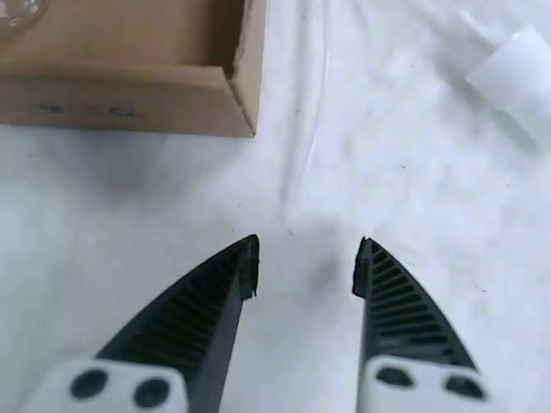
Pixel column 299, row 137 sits 6.8 in from the camera.
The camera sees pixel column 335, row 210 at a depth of 6.7 in.
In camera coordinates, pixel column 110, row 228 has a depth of 6.8 in.
